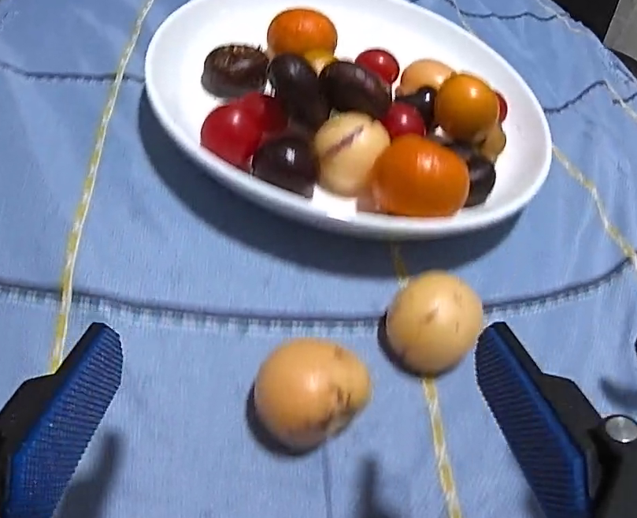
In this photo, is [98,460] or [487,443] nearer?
[98,460]

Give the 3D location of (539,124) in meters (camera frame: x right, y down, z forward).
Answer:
(0.146, -0.084, 0.286)

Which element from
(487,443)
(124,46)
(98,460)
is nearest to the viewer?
(98,460)

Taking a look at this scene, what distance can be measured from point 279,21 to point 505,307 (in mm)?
218

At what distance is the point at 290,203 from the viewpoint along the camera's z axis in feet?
0.659

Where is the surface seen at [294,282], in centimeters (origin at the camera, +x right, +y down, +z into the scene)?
(-1.1, 1.1, 22.3)

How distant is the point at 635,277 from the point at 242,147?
0.234 m

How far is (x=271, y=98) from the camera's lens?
0.779 ft

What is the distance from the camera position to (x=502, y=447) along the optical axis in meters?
0.193

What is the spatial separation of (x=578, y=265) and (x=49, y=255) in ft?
0.939

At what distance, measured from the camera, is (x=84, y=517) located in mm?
145

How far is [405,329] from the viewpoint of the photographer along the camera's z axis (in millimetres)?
193

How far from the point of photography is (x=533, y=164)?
10.48 inches

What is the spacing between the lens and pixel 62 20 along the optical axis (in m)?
0.318

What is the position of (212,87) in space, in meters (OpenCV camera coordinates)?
(-0.064, -0.102, 0.272)

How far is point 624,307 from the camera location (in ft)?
0.778

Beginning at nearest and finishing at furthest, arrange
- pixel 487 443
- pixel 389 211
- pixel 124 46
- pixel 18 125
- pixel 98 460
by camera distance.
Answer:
pixel 98 460 → pixel 487 443 → pixel 389 211 → pixel 18 125 → pixel 124 46

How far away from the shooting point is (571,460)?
0.070 metres

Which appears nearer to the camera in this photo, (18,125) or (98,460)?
(98,460)

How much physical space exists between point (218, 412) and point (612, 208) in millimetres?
270

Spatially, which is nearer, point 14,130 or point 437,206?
point 437,206
